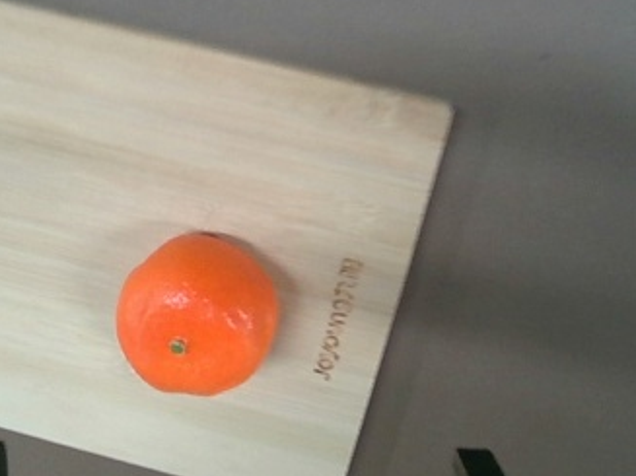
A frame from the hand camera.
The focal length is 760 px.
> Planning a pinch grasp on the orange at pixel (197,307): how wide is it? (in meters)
0.076 m, roughly.
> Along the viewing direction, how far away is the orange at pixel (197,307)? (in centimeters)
Its depth is about 33.7 cm.
